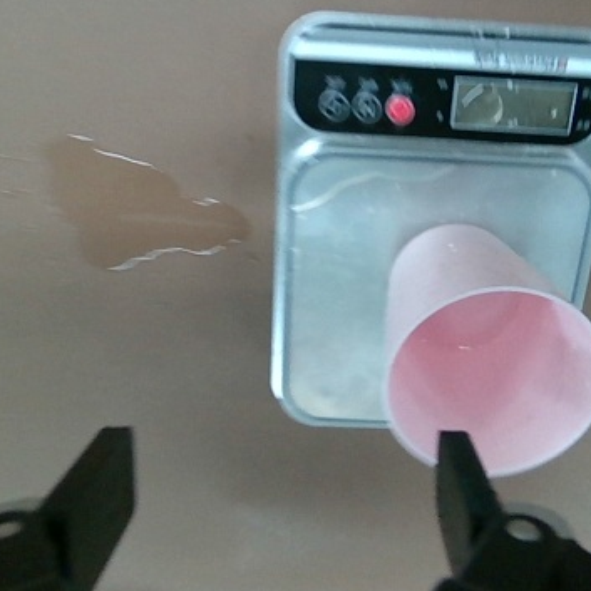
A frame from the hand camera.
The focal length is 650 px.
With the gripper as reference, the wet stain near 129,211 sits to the left.
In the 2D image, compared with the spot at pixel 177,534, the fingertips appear higher.
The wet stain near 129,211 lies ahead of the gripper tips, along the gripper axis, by 16.4 centimeters.
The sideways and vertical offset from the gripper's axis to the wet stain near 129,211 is 8.8 centimeters left and 4.7 centimeters up.
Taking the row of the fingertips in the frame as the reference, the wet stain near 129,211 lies above it.
